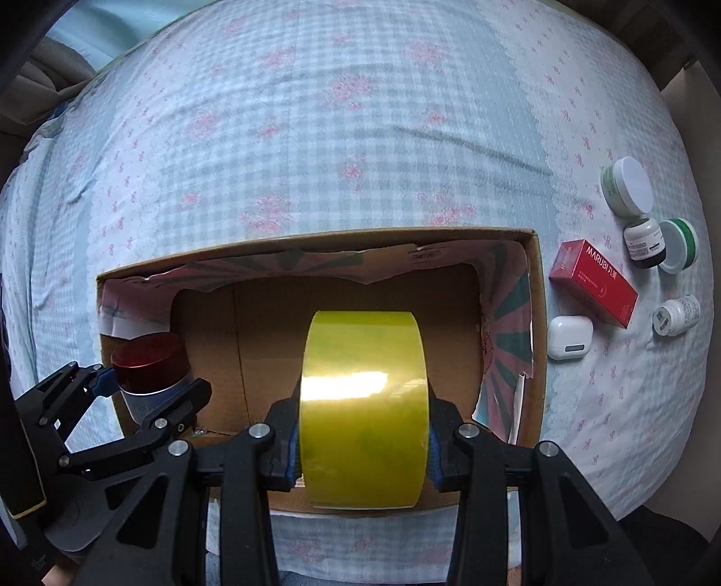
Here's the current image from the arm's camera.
Q1. The white earbud case at pixel x=569, y=337 and the red carton at pixel x=595, y=282: which is further from the camera?
A1. The white earbud case is further away.

Q2. I'd like the distance from the camera to the open cardboard box at pixel x=315, y=240. [centimeters]
A2. Roughly 13.5 centimetres from the viewpoint.

Q3. I'm trying to figure out how much farther back point x=252, y=367 is than point x=394, y=255. Any idea (centimeters)?
A3. Depth difference is 7.8 centimetres.

Q4. quick q: the blue checked bedsheet at pixel x=338, y=135 under 50 centimetres from the cam? Write 1 for yes and 0 for no.
A4. 1

Q5. What's the camera depth reading for point x=246, y=199 (centimeters)?
A5. Looks like 22.7 centimetres.

Q6. Camera distance of point x=416, y=528 (centimeters)?
A6. I'd estimate 23.1 centimetres.

